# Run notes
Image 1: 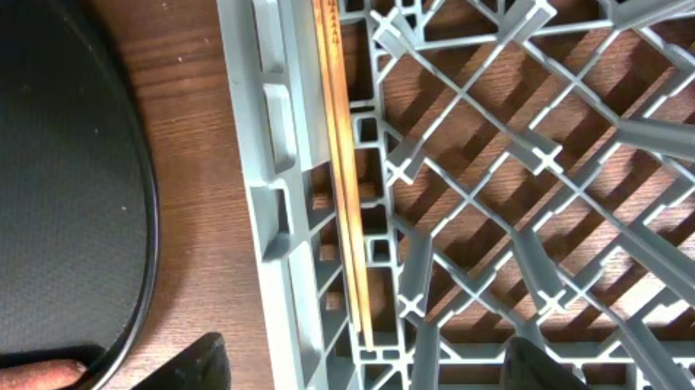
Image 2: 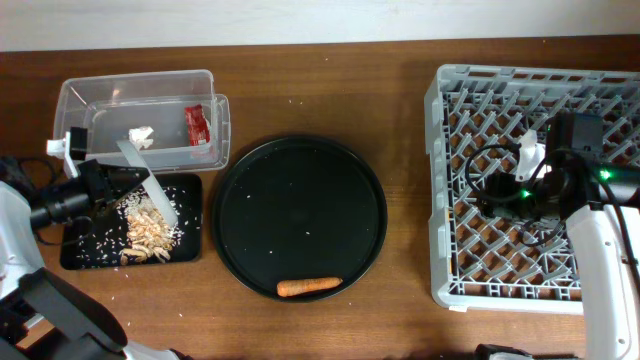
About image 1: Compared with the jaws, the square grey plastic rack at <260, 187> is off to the left.
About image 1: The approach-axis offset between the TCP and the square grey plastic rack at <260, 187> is 0.098 m.
